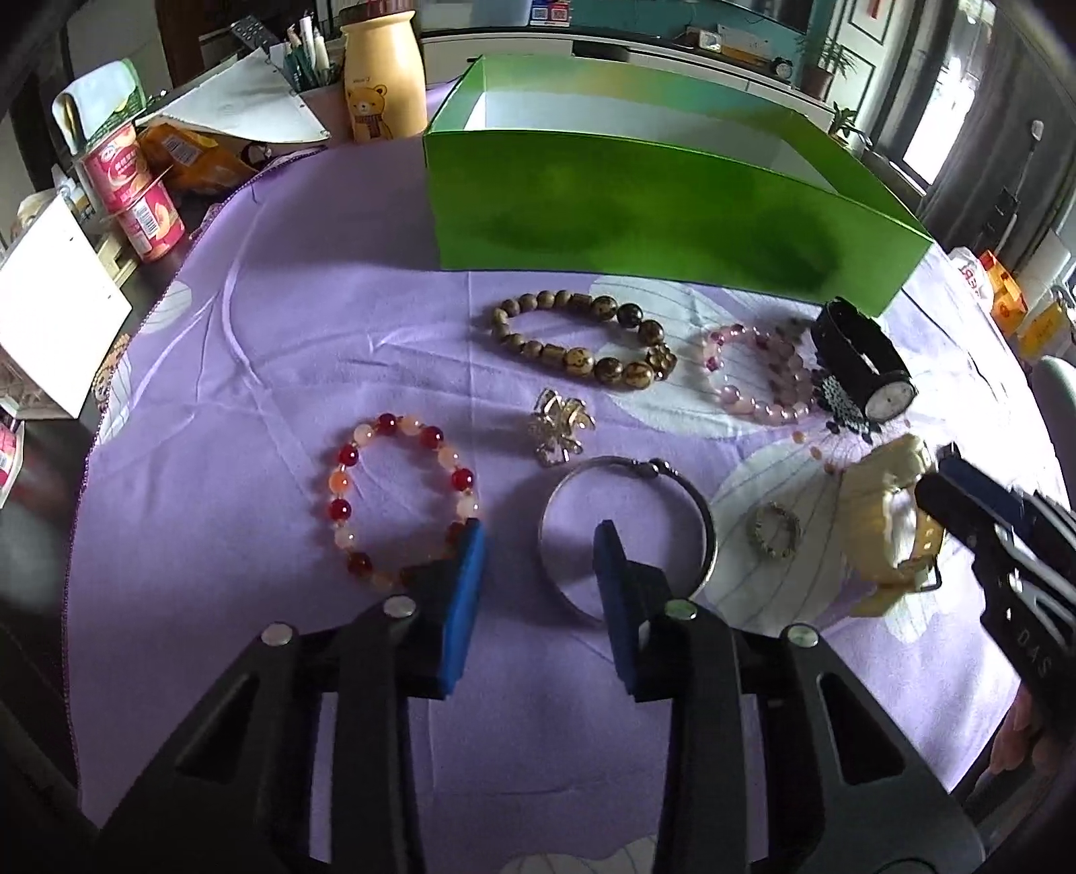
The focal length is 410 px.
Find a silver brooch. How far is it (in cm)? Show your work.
Location: (559, 424)
Edges: (546, 463), (571, 398)
Span in the image = sqrt((571 - 546)**2 + (463 - 398)**2) = 70 px
Physical span ~ 2.5 cm
Distance = focal length * physical span / span in the image = 410 * 2.5 / 70 = 14.6 cm
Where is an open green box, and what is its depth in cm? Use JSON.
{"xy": [673, 209], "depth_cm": 15.4}
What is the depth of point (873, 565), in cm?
10.6
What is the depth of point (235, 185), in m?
0.245
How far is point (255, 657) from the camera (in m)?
0.056
